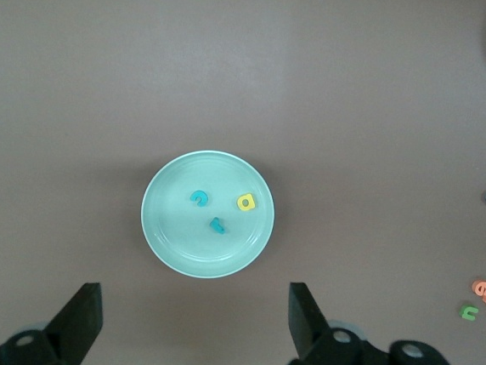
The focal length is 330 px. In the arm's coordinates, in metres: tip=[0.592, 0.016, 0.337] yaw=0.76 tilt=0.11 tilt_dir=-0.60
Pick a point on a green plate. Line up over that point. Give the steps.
Green plate: pixel (203, 238)
Spot straight below the gripper: (204, 164)
Gap right in the picture ≈ -0.006 m
Gap up in the picture ≈ -0.116 m
Picture right, in the arm's axes = (cos(yaw), sin(yaw)) = (cos(0.76), sin(0.76)) = (0.725, 0.689)
Picture up, in the arm's axes = (-sin(yaw), cos(yaw)) = (-0.689, 0.725)
Move = gap right · picture right + gap up · picture up = -0.006 · (0.725, 0.689) + (-0.116) · (-0.689, 0.725) = (0.076, -0.088) m
Target = tip + move = (0.592, 0.016) + (0.076, -0.088) = (0.668, -0.072) m
Distance to move = √(0.076² + (-0.088)²) = 0.116 m
Lined up already (within 0.02 m)? 0.116 ≥ 0.02, so no
